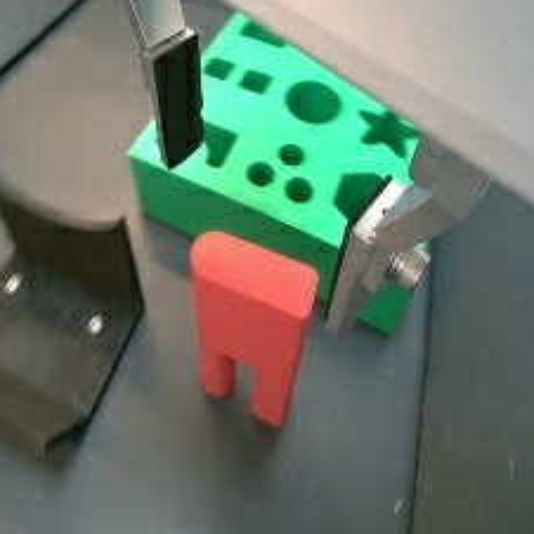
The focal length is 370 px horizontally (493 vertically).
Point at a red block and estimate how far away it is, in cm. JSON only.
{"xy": [254, 303], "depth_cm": 17.3}
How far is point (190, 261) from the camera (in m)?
0.310
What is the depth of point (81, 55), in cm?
45.9
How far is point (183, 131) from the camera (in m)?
0.157
